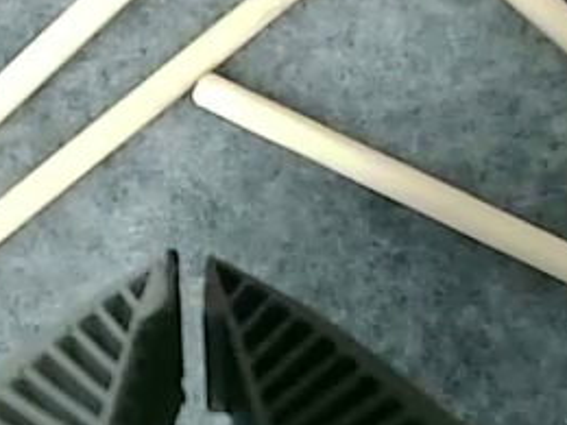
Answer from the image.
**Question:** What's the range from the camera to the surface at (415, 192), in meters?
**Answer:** That's 0.155m.

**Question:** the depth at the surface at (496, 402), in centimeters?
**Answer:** The depth is 15.6cm.

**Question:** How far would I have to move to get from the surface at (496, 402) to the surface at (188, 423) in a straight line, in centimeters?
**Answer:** roughly 4.9cm

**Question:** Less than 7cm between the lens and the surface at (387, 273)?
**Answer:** No

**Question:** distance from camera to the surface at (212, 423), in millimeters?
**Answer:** Somewhere near 158mm.

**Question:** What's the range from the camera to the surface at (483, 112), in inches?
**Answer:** Estimated at 6.2in.

